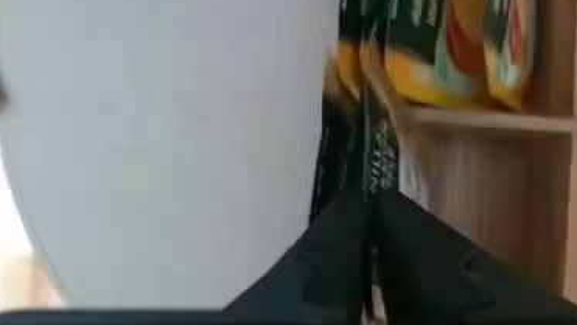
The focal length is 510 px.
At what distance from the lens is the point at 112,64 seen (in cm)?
22.1

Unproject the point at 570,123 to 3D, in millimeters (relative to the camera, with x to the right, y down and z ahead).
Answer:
(86, -12, 146)

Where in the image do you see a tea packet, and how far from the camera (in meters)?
[372, 159], 0.128 meters

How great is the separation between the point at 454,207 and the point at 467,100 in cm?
4.8

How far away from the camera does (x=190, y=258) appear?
213mm

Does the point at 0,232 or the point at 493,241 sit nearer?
the point at 493,241

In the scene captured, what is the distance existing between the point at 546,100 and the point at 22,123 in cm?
21.0

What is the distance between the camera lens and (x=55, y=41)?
225 millimetres

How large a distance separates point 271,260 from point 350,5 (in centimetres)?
11.2

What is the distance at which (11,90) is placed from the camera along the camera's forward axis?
226 millimetres

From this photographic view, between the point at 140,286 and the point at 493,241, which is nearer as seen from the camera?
the point at 493,241

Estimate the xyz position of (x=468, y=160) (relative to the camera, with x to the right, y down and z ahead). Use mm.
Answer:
(68, -1, 186)

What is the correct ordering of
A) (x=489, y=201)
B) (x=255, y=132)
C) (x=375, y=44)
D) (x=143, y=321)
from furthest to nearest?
(x=255, y=132), (x=489, y=201), (x=375, y=44), (x=143, y=321)

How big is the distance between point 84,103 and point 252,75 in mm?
74

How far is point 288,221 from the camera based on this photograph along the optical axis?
0.681ft

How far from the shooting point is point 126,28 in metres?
0.220

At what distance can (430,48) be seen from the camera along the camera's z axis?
149 millimetres

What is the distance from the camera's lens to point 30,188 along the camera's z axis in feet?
0.734
